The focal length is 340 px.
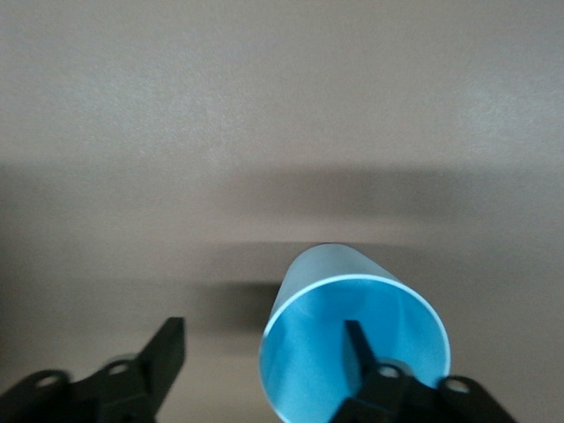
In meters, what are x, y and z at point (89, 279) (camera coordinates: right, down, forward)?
(-0.125, 0.041, 0.218)

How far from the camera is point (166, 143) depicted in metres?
0.201

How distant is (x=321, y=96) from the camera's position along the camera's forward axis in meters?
0.196

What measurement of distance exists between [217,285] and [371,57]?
0.164m

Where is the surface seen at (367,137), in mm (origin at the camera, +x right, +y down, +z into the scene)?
(48, -46, 200)

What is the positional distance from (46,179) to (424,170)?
228mm

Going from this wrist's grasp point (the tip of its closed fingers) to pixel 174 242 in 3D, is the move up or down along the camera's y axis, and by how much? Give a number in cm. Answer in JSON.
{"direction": "up", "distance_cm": 4.5}

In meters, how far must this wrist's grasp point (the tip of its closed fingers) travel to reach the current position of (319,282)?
0.051

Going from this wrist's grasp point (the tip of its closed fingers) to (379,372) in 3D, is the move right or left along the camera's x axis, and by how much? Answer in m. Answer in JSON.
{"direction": "right", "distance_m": 0.041}

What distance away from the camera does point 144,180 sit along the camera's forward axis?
0.674ft

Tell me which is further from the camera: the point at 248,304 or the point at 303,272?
the point at 248,304

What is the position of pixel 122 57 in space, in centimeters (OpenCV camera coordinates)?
(-9.2, -8.9, 19.2)

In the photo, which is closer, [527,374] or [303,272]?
[303,272]

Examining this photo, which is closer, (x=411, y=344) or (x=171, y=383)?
(x=171, y=383)

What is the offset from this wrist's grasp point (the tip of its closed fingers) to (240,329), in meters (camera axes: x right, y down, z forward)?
(-0.019, 0.012, 0.059)

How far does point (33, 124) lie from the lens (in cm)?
19.9

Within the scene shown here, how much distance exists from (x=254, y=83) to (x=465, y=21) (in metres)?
0.122

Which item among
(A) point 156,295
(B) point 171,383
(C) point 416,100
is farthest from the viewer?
(A) point 156,295

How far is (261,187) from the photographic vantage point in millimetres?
206

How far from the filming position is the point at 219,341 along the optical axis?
0.225 meters

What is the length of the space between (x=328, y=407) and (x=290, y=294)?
6.5cm

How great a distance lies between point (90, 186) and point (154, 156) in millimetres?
44

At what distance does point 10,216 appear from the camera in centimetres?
21.0

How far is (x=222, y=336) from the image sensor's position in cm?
22.4

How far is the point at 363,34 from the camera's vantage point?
18.9 cm

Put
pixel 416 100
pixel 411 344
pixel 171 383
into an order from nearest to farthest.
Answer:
1. pixel 171 383
2. pixel 411 344
3. pixel 416 100

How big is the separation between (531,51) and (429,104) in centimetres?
6.2
